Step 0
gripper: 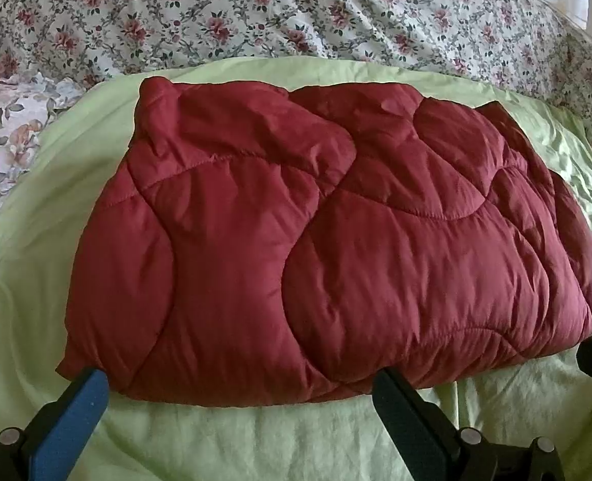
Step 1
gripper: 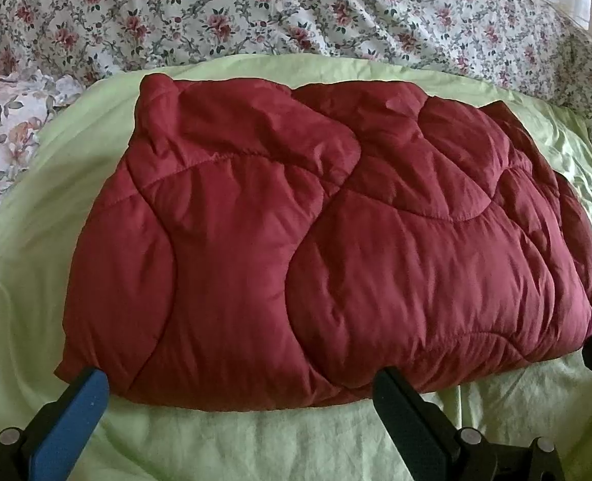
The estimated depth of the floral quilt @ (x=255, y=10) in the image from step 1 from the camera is 0.44 meters.
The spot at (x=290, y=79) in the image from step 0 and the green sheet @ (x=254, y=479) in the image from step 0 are 0.53 meters apart.
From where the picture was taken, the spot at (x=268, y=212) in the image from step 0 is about 0.19 meters away.
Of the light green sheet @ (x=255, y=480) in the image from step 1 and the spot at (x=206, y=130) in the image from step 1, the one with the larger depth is the spot at (x=206, y=130) in the image from step 1.
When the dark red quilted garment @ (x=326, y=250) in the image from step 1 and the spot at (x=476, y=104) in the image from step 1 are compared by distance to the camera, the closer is the dark red quilted garment @ (x=326, y=250) in the image from step 1.
